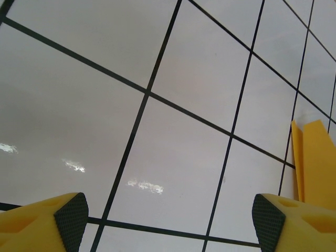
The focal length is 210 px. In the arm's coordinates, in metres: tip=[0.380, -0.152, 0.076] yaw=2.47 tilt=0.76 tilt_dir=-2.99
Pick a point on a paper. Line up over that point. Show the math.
Paper: at (317, 163)
Where the gripper would land: (119, 179)
Gap right in the image: about 0.244 m
Gap up in the image: about 0.000 m
Image right, in the arm's axes = (cos(yaw), sin(yaw)) = (cos(2.47), sin(2.47)) = (-0.783, 0.622)
Image up, in the arm's axes = (-sin(yaw), cos(yaw)) = (-0.622, -0.783)
Move = gap right * image right + gap up * image up = 0.244 * (-0.783, 0.622) + 0.000 * (-0.622, -0.783) = (-0.191, 0.152) m
Goal = tip + move = (0.380, -0.152) + (-0.191, 0.152) = (0.189, 0.000) m
Length of the move = sqrt((-0.191)^2 + 0.152^2) = 0.244 m
Lined up to begin with (within 0.02 m)? 0.244 >= 0.02, so no
